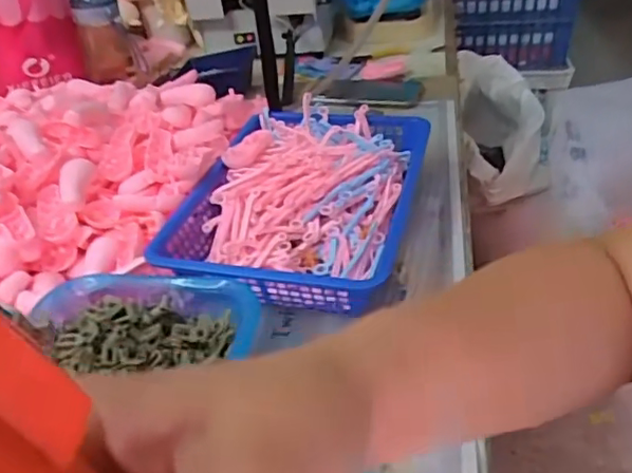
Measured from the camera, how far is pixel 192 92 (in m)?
0.704

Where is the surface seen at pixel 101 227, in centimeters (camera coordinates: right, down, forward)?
(-20.4, -0.9, 57.1)

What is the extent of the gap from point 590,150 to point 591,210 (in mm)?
178

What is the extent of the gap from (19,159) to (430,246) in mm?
407

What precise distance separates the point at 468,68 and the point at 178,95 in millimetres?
800

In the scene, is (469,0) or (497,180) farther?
(469,0)

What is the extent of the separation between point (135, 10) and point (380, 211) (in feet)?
2.201

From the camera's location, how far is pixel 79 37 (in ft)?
2.874

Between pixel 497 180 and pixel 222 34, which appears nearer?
pixel 222 34

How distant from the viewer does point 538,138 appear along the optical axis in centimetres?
121.7

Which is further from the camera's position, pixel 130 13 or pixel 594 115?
pixel 594 115

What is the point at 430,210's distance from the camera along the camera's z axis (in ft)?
2.062

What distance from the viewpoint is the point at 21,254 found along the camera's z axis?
533 millimetres

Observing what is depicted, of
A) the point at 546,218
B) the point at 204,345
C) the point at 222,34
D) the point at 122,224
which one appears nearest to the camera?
the point at 204,345

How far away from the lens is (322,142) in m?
0.631

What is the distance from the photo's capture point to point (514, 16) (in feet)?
4.676

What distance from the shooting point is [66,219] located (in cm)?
54.9

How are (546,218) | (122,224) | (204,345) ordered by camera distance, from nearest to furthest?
(204,345) → (122,224) → (546,218)

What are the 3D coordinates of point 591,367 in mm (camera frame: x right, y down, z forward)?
(129, 62, 280)

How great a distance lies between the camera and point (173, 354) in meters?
0.452

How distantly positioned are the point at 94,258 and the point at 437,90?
1.878ft

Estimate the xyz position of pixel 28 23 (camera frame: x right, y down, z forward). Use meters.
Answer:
(-0.384, -0.284, 0.798)

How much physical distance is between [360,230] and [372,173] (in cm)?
6.8
